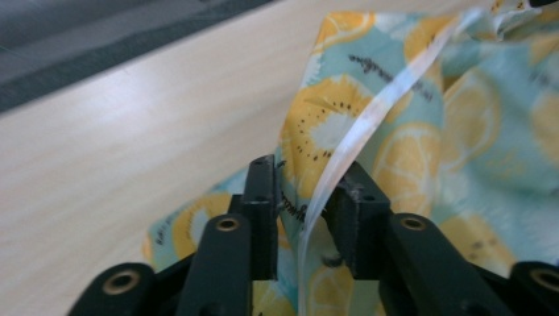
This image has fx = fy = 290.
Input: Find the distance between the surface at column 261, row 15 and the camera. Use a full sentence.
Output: The distance between the lens and the surface at column 261, row 15 is 303 millimetres.
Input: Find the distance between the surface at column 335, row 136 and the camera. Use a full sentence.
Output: The distance between the lens and the surface at column 335, row 136 is 101 millimetres.
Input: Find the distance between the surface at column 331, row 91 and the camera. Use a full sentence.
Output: The distance between the lens and the surface at column 331, row 91 is 112 millimetres.
